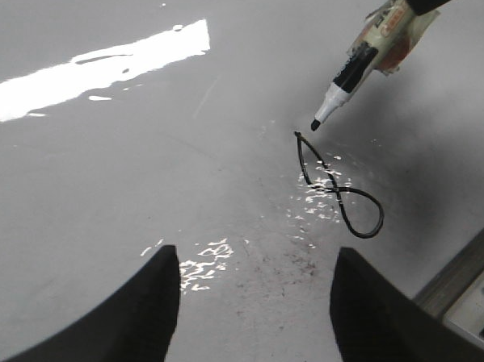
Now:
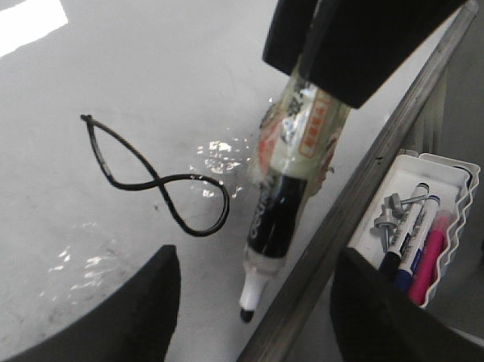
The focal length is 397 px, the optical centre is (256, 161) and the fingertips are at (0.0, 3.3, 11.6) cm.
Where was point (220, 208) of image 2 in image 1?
[376, 220]
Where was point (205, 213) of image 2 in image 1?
[365, 220]
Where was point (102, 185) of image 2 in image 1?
[301, 182]
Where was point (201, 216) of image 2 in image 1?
[362, 222]
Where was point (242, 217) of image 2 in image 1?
[392, 232]
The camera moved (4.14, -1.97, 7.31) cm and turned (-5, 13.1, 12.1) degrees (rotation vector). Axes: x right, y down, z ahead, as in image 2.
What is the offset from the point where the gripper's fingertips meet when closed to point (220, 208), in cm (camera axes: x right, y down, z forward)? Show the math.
In image 1: (376, 220)
Lens distortion: small
With the camera's turn undone = (376, 220) rotated by (5, -13.1, -12.1) degrees = (287, 168)
Shift in x = 287 - 220 = 67 px
Pixels from centre = 287 - 256 = 31 px
Depth = (focal length × move right - pixels from centre × move ahead) / shift = (397 × 4.14 - 31 × 7.31) / 67 = (1643.58 - 226.61) / 67 = 1416.97 / 67 = 21.1 cm
Right of the camera = (x - centre x) × depth / focal length = (220 - 256) × 21.1 / 397 = -1.9 cm
Down from the camera = (y - centre y) × depth / focal length = (208 - 161) × 21.1 / 397 = 2.5 cm
Offset = (right, down, depth) - fingertips = (-1.9, 2.5, 21.1) - (0.0, 3.3, 11.6) = (-1.9, -0.8, 9.5) cm
Is that point where the fingertips would close? no
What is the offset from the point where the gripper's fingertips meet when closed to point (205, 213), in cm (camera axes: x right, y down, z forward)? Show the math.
In image 1: (365, 220)
Lens distortion: small
With the camera's turn undone = (365, 220) rotated by (5, -13.1, -12.1) degrees = (278, 170)
Shift in x = 278 - 205 = 73 px
Pixels from centre = 278 - 256 = 22 px
Depth = (focal length × move right - pixels from centre × move ahead) / shift = (397 × 4.14 - 22 × 7.31) / 73 = (1643.58 - 160.82) / 73 = 1482.76 / 73 = 20.3 cm
Right of the camera = (x - centre x) × depth / focal length = (205 - 256) × 20.3 / 397 = -2.6 cm
Down from the camera = (y - centre y) × depth / focal length = (213 - 161) × 20.3 / 397 = 2.7 cm
Offset = (right, down, depth) - fingertips = (-2.6, 2.7, 20.3) - (0.0, 3.3, 11.6) = (-2.6, -0.6, 8.7) cm
Is that point where the fingertips would close? no
